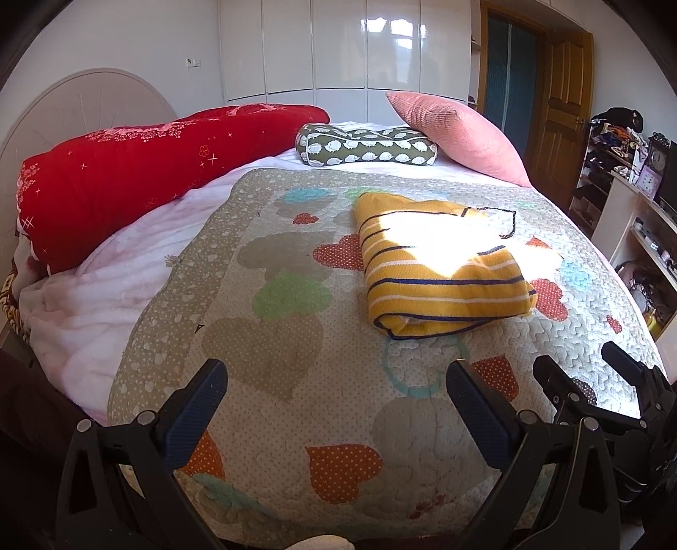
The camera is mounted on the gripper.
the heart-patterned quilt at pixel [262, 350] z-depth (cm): 24.4
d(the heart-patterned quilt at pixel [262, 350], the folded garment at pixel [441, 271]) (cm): 19.5
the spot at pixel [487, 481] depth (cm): 14.1
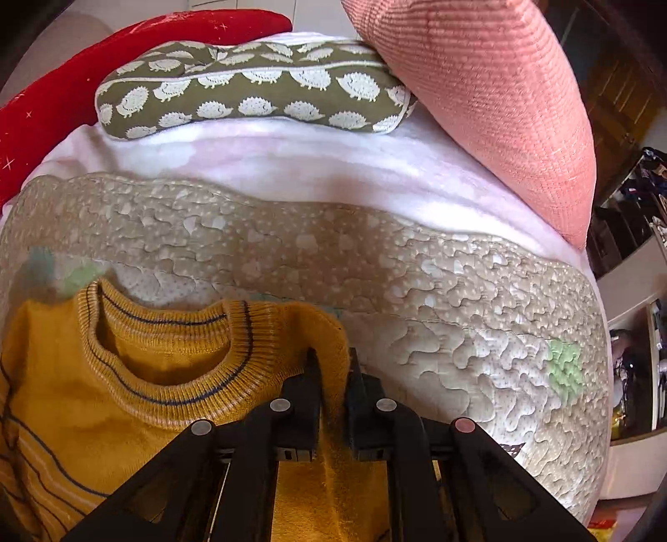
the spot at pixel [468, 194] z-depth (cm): 23.7
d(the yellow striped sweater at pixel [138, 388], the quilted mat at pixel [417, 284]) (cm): 18.6
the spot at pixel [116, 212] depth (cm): 15.7
